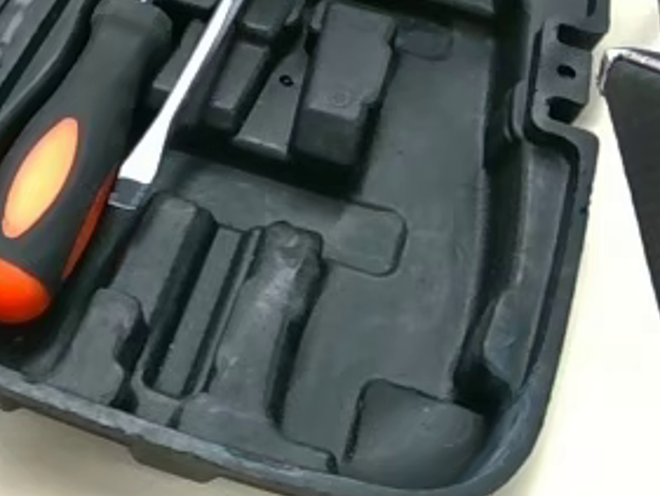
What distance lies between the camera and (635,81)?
0.096m

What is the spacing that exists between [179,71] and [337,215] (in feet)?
0.181

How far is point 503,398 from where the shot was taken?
205mm

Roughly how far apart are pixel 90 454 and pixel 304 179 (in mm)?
85

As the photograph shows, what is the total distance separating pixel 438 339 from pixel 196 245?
61 mm

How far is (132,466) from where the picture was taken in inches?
8.31

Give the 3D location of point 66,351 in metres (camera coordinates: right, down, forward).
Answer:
(-0.057, 0.022, 0.199)

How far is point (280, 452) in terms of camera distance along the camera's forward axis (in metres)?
0.193

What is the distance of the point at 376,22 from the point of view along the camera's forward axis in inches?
10.03

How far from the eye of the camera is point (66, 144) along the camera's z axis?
21.0 cm

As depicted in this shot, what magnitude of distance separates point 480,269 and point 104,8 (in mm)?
117

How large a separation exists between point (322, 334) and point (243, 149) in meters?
0.053

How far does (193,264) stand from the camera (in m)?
0.218

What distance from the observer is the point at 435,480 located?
0.662ft

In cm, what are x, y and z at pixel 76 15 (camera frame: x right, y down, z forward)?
(-6.7, -6.2, 23.5)

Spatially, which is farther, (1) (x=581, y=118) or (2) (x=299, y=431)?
(1) (x=581, y=118)

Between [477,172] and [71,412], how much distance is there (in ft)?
0.407

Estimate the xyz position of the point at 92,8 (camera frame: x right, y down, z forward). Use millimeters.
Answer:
(-65, -65, 242)

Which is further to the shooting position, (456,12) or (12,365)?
(456,12)

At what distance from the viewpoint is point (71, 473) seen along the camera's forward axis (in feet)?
0.683

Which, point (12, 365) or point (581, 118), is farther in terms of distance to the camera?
point (581, 118)
